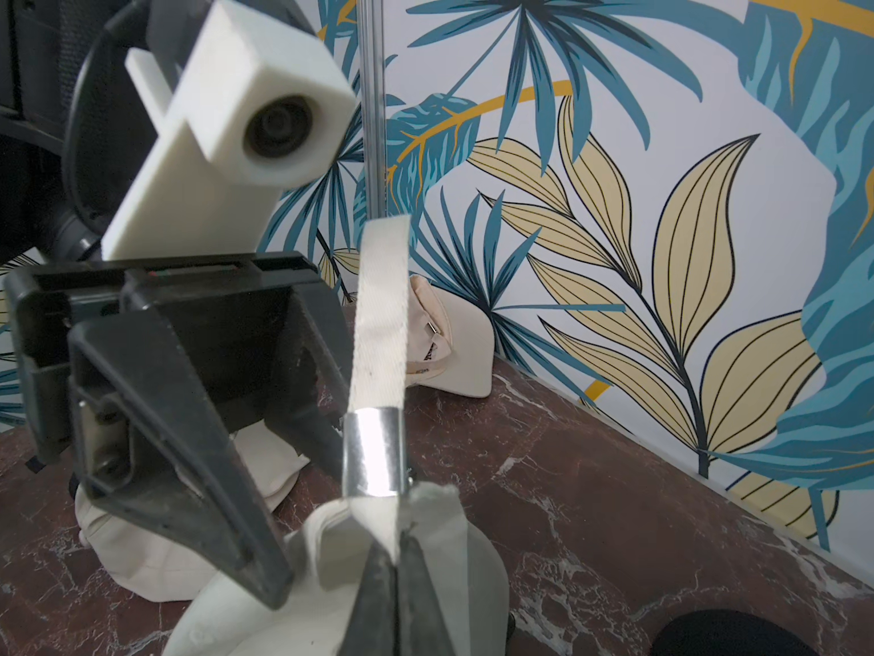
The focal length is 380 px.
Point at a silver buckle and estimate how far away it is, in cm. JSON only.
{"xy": [373, 452], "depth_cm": 9.3}
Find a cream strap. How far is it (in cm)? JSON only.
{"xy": [385, 310], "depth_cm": 10.5}
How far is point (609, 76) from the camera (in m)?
0.44
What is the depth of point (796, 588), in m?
0.36
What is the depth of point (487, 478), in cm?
46.3
